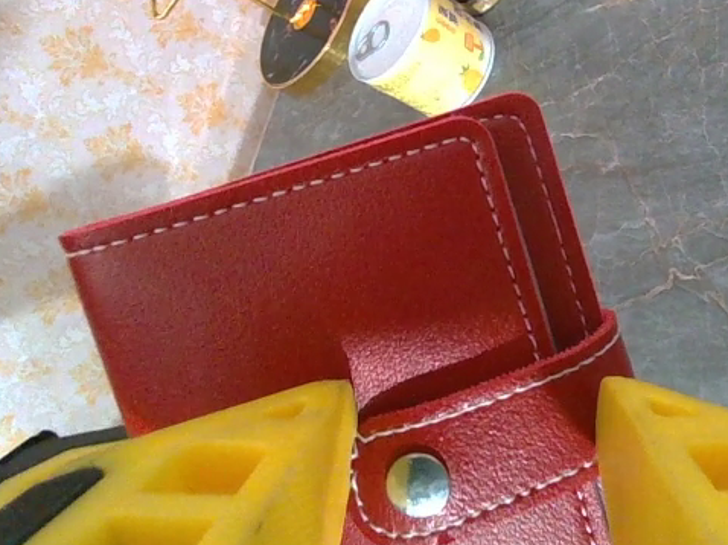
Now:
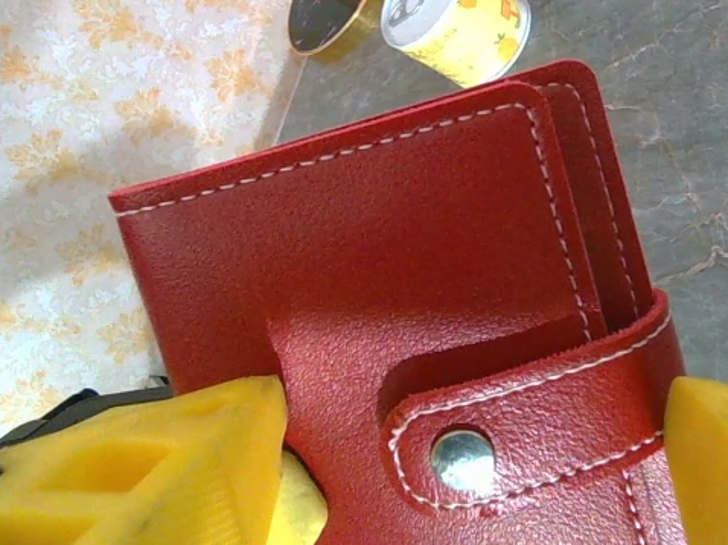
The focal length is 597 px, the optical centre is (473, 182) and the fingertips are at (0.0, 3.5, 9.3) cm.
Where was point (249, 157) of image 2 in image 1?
[202, 194]
